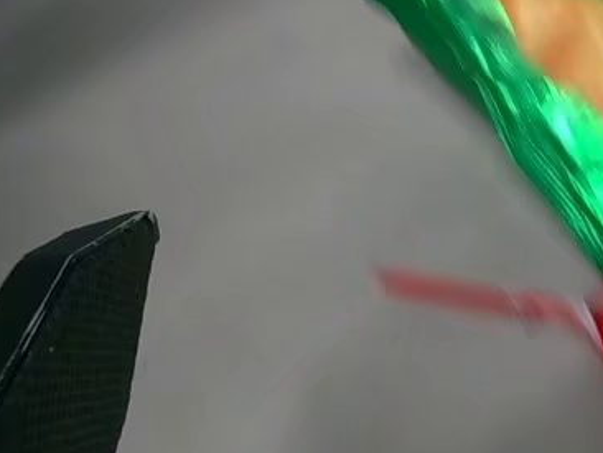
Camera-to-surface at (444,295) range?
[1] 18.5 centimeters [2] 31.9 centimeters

1

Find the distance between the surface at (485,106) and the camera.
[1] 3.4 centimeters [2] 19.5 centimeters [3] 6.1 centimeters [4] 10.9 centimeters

2

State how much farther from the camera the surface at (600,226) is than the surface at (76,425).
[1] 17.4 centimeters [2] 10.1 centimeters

2

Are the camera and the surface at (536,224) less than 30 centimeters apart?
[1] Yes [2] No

1

